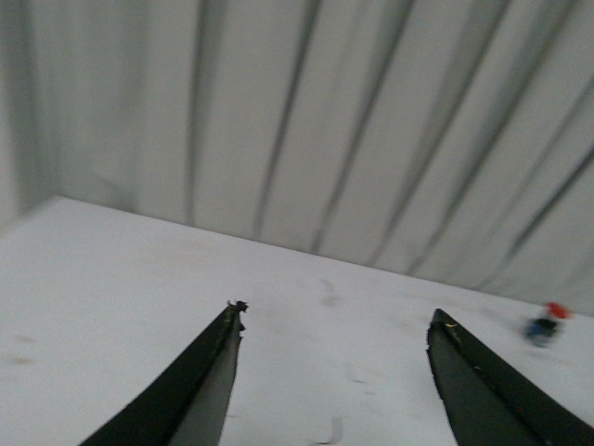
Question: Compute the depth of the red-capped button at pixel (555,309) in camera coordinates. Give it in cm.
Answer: 60.4 cm

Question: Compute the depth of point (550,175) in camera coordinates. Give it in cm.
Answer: 56.8 cm

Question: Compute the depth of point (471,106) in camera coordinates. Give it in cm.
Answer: 51.9 cm

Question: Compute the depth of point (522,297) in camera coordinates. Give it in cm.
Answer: 74.0 cm

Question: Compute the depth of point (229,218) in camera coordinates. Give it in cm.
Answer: 66.4 cm

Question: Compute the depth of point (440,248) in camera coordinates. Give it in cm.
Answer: 66.8 cm

